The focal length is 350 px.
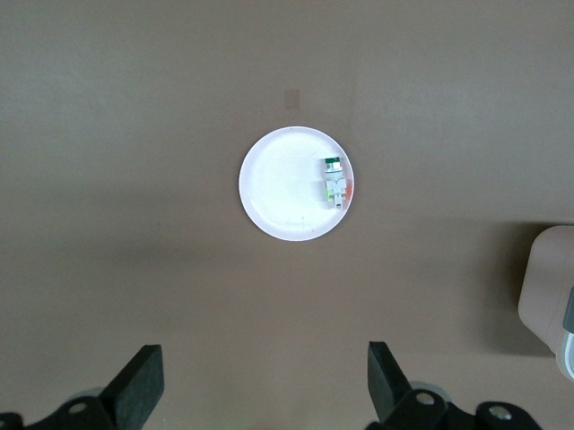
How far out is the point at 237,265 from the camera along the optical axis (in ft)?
1.98

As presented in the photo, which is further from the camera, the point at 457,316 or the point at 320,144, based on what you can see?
the point at 457,316

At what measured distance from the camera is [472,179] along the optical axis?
0.58 m

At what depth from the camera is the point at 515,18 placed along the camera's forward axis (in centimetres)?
53.0

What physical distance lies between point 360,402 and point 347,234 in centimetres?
33.6

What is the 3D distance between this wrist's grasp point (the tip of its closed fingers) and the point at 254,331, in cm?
48.8

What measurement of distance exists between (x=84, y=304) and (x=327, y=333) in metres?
0.44

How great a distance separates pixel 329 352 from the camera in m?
0.64

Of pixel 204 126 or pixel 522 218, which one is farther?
pixel 522 218

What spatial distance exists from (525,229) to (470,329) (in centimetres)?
20.3

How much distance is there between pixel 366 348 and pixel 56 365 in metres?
0.57

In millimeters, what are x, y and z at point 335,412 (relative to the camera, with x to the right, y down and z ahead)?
(89, 374, 667)

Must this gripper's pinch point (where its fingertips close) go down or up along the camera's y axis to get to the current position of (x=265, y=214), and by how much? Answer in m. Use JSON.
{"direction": "up", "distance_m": 0.070}

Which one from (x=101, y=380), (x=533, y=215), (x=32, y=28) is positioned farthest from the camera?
(x=101, y=380)

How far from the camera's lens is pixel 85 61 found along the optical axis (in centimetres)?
53.2

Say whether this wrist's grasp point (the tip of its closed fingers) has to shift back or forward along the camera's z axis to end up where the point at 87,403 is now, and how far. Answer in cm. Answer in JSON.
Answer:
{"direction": "back", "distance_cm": 6.0}

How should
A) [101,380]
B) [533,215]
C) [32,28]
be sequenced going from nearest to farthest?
[32,28] < [533,215] < [101,380]

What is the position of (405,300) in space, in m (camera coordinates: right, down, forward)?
(0.208, 0.147, 0.622)

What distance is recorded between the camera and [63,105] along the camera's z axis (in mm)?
544

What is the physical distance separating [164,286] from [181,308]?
0.05 m

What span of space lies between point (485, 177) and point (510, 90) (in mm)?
141

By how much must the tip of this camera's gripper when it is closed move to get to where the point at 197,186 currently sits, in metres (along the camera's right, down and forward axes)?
(-0.142, -0.115, 0.409)

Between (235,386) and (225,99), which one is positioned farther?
(235,386)

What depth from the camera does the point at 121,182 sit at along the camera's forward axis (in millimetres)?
570

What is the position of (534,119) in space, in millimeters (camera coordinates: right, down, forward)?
(398, -162, 561)

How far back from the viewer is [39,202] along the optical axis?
574mm

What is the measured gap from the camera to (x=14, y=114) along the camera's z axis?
1.790 ft
